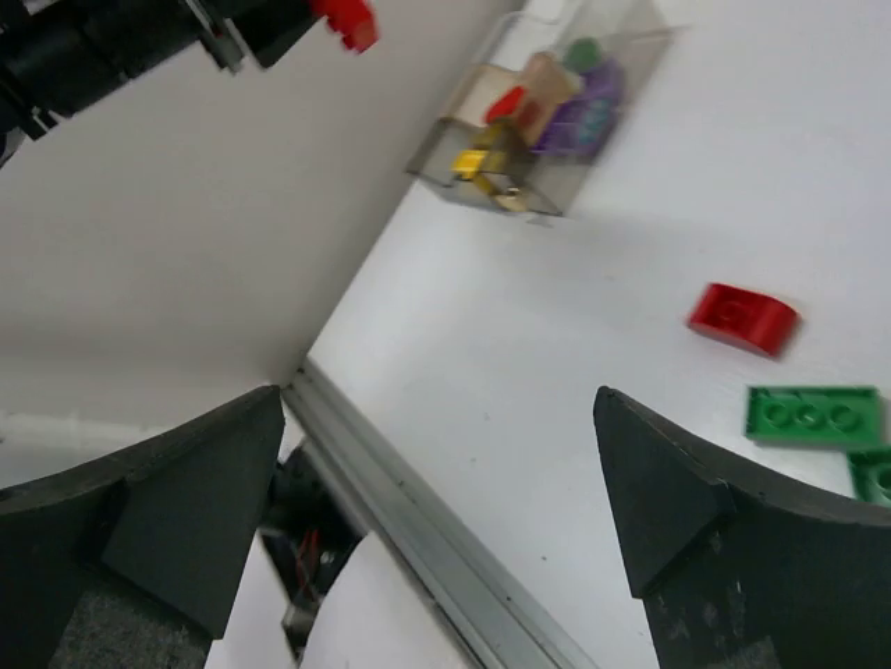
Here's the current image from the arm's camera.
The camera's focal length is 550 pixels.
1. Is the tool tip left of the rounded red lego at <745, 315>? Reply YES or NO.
YES
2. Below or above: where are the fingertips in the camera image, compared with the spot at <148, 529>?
Above
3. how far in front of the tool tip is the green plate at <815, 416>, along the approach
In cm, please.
7.6 cm
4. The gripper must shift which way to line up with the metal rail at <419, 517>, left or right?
Left
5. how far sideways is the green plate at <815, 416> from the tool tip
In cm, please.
Right: 20.2 cm
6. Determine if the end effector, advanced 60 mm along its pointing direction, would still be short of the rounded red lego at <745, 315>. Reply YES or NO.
YES
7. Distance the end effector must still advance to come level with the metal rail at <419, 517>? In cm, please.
10.7 cm
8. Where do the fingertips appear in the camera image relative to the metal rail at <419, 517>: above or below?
Above
